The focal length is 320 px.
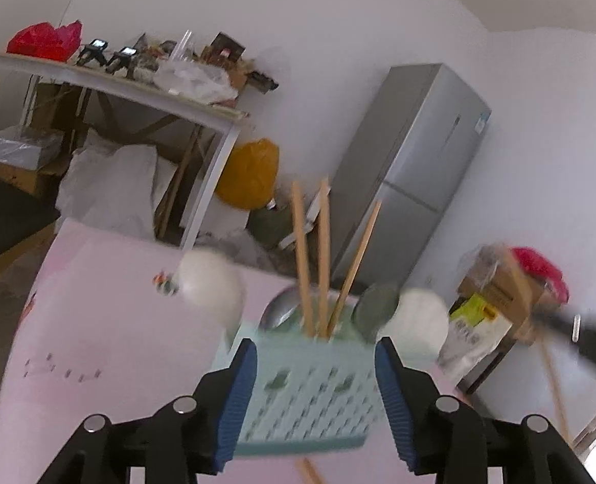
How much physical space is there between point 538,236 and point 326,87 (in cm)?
169.0

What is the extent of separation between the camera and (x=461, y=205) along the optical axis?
197.0 centimetres

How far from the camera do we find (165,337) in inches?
12.51

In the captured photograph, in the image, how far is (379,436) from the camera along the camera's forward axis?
0.308m

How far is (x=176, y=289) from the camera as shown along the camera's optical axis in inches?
16.29

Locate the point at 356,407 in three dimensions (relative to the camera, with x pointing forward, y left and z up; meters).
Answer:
(0.244, -0.050, -0.144)

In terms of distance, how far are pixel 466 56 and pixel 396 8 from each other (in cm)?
79.0

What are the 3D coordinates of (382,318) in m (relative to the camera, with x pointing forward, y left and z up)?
(0.263, -0.074, -0.066)

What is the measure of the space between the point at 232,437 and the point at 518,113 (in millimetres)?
2447

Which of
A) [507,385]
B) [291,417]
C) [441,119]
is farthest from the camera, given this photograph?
[441,119]

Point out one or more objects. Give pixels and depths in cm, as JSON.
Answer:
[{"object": "pink desk", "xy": [121, 353], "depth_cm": 26.4}, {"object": "pale blue utensil caddy", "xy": [311, 394], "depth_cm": 21.2}]

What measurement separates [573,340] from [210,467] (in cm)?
21.7

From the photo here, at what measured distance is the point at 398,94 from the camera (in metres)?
1.896

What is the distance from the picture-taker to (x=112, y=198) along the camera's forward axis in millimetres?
1246

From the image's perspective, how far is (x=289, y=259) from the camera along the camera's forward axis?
6.936 ft

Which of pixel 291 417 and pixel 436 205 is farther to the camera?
pixel 436 205

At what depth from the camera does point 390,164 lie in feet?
5.834

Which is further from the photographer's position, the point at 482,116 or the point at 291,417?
the point at 482,116
